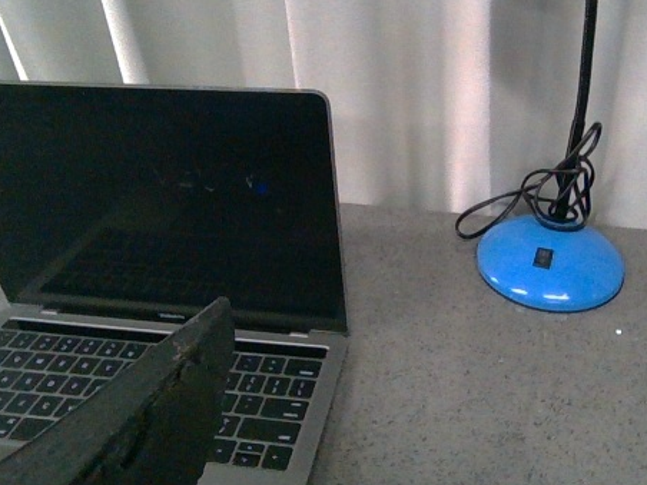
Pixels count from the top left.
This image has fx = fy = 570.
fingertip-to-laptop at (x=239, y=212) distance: 33.3 centimetres.
